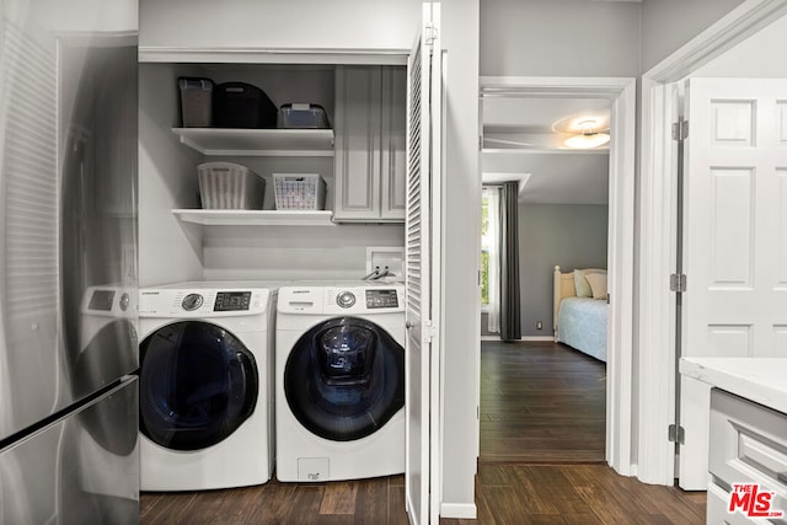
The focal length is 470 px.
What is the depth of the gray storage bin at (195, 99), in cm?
257.2
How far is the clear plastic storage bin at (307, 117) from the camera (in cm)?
260.4
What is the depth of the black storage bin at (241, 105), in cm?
260.0
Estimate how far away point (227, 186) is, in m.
2.619
